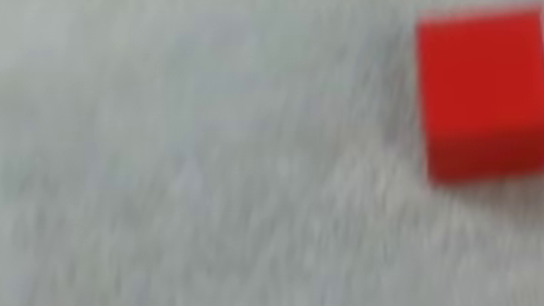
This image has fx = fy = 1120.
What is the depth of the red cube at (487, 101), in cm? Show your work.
True span ≈ 5.1 cm
Endpoints: (478, 16), (496, 175)
Span in the image = sqrt((496 - 478)^2 + (175 - 16)^2) = 160 px
Distance from the camera = focal length * true span / span in the image = 1120 * 5.1 / 160 = 35.7 cm
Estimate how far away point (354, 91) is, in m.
0.382
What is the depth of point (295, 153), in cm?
37.7
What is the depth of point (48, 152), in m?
0.389
